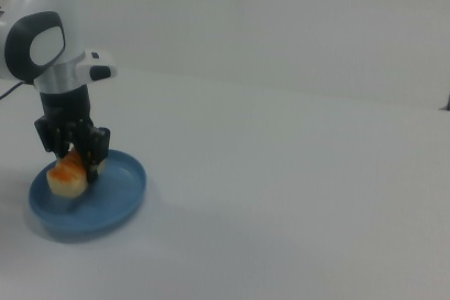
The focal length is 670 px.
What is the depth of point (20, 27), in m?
0.875
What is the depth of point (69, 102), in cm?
101.2
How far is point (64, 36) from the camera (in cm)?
96.0
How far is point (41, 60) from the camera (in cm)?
89.9
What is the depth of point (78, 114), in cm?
102.7
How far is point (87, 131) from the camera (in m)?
1.042
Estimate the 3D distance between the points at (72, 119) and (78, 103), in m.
0.028
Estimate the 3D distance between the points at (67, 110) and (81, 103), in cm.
2.6
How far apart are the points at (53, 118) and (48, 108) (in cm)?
1.8
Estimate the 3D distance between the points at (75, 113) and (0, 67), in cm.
17.4
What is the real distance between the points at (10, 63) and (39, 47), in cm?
4.4
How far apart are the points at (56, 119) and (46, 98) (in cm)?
3.7
